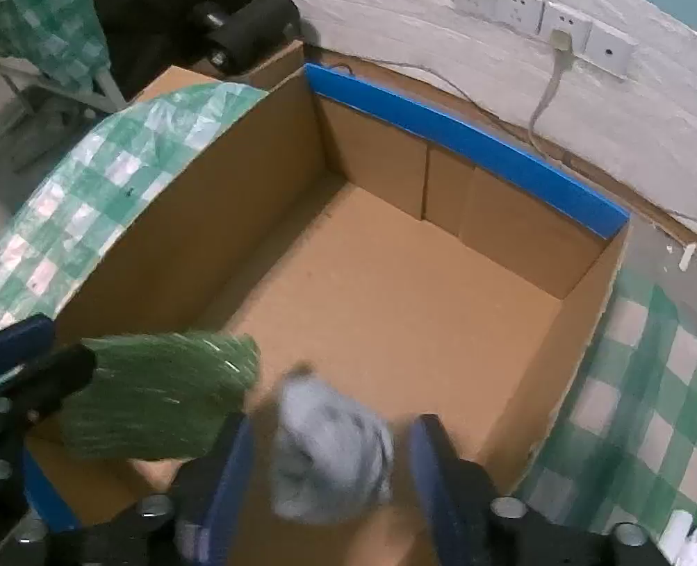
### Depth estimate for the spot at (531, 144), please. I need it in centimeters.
About 82.4 centimeters.

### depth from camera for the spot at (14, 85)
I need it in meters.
About 1.050 meters.

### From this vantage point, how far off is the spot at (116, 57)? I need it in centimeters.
About 71.1 centimeters.

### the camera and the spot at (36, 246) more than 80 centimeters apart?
No.

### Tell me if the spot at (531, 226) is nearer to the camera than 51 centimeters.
Yes.

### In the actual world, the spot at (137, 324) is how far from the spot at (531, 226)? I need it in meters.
About 0.259 meters.

